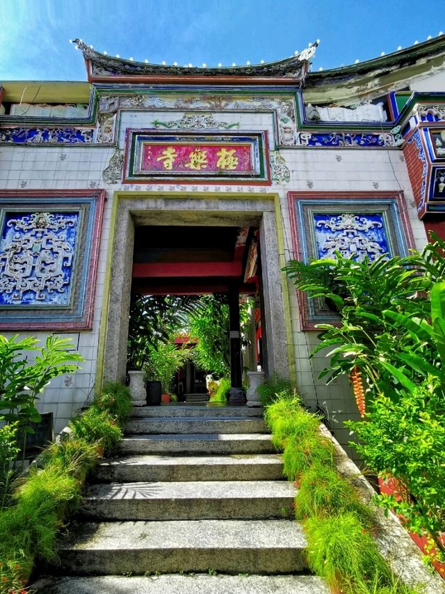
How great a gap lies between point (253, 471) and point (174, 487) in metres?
0.63

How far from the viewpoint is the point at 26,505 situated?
1.95 m

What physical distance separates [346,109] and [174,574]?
6.40m

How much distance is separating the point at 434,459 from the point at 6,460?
7.78 ft

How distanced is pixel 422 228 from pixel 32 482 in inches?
207

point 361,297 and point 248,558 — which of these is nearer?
point 248,558

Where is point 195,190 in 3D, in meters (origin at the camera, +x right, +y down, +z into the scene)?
(-0.38, -1.51, 4.98)

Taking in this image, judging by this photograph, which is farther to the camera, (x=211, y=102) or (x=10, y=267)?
(x=211, y=102)

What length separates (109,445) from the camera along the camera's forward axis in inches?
118

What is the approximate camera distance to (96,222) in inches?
186

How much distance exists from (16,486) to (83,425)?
0.79m

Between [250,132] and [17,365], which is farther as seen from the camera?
[250,132]

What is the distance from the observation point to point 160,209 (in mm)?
4910

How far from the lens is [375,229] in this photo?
16.1 ft

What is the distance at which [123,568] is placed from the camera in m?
1.92

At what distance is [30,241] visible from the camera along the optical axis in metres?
4.64

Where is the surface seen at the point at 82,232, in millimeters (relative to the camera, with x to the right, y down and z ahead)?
(-1875, -866, 4699)

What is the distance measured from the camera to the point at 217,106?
18.3 ft

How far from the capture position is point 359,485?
230 centimetres

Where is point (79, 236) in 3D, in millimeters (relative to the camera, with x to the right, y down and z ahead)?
(-1905, -806, 4680)

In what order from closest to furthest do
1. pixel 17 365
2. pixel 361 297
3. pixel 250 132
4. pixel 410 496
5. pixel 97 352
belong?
1. pixel 410 496
2. pixel 17 365
3. pixel 361 297
4. pixel 97 352
5. pixel 250 132

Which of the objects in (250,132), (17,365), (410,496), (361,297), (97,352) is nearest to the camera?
(410,496)

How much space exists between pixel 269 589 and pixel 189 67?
6.46 metres
